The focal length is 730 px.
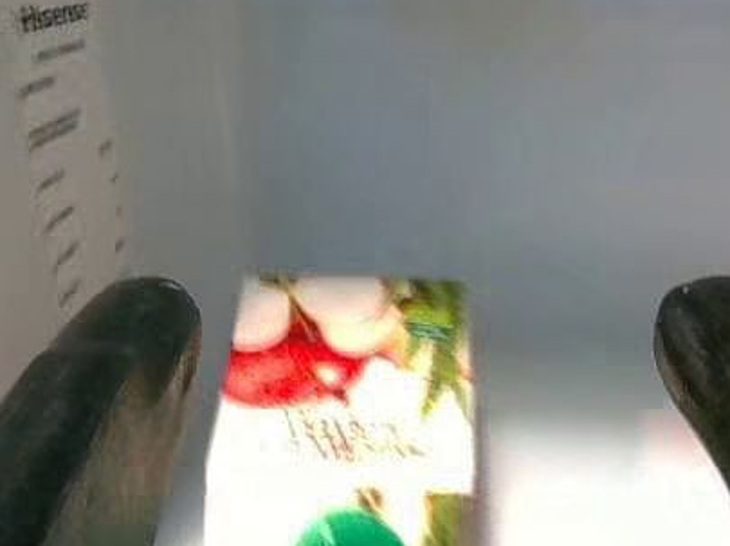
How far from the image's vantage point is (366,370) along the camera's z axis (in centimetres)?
18.3

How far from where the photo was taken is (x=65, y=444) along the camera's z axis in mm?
64

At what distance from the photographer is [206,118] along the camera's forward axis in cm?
27.8

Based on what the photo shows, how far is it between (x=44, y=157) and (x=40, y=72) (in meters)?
0.021

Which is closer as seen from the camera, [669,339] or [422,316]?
[669,339]

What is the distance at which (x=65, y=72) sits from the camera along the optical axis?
0.183m

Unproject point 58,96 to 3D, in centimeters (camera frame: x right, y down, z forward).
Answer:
(-7.7, -4.5, 18.2)

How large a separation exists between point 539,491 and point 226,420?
0.382ft

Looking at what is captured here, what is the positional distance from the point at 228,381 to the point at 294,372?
16 mm

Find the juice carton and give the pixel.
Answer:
[348, 456]

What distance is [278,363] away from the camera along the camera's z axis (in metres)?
0.182

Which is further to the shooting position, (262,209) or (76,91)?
(262,209)

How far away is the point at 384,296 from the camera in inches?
7.93

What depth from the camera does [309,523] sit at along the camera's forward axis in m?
0.152

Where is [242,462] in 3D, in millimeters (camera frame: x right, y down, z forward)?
(-27, 42, 161)

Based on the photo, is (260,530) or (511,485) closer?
(260,530)

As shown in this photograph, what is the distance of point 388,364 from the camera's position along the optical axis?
185 millimetres

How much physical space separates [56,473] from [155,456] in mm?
20
